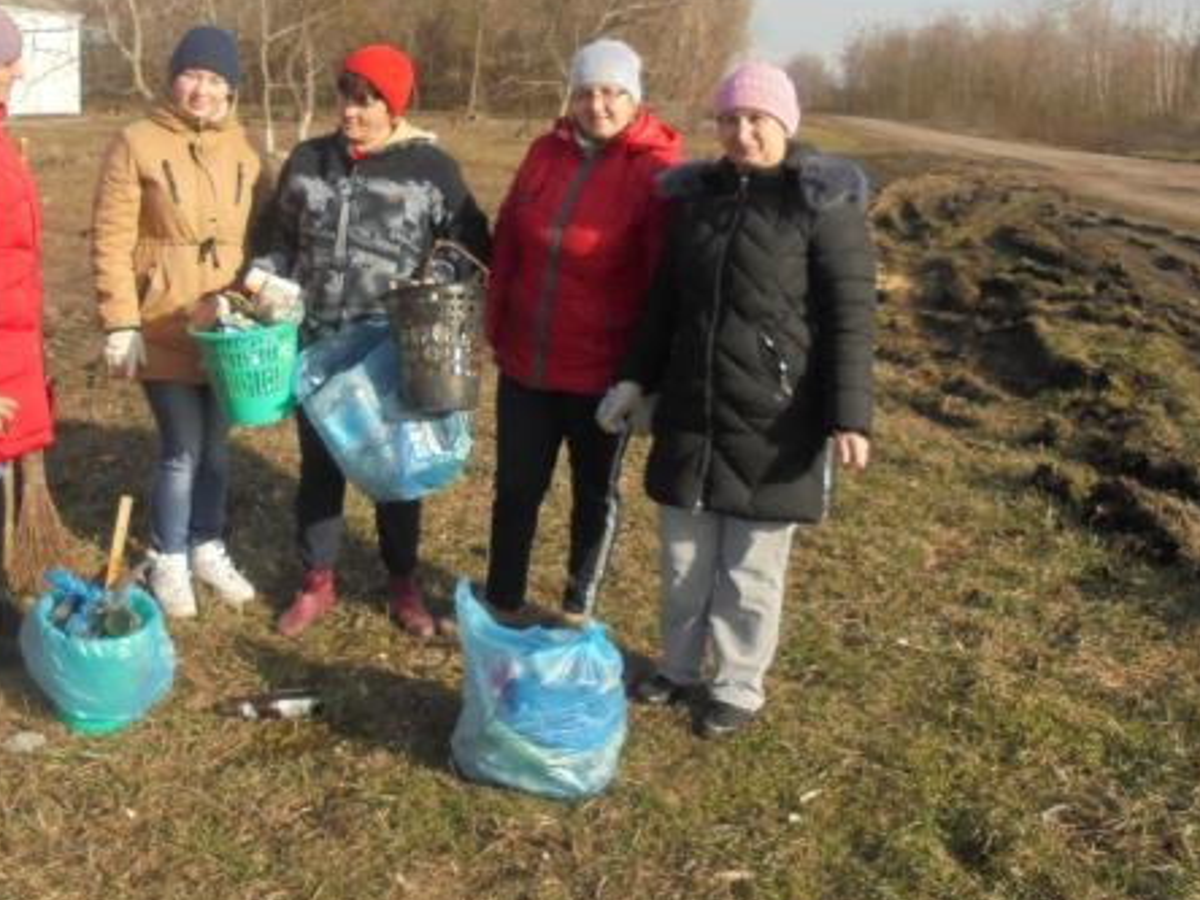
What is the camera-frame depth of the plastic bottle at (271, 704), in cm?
350.0
